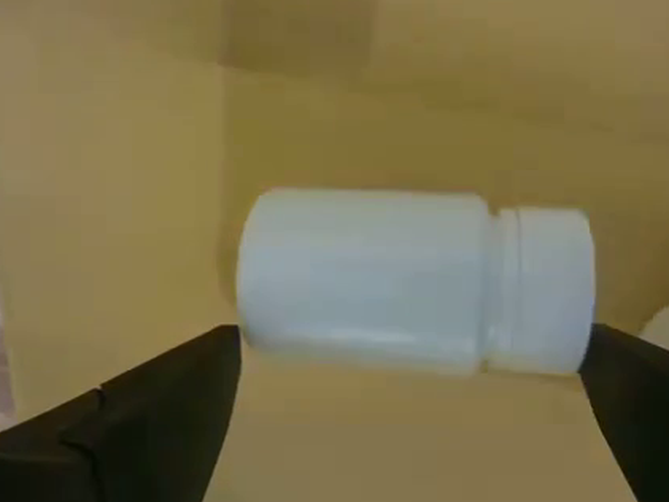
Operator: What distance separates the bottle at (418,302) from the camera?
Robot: 79 mm
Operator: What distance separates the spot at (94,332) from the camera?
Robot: 173 mm
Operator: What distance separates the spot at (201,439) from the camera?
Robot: 88 mm
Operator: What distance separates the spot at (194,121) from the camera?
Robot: 141 mm
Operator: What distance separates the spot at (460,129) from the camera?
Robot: 127 mm
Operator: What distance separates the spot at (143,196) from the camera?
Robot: 152 mm
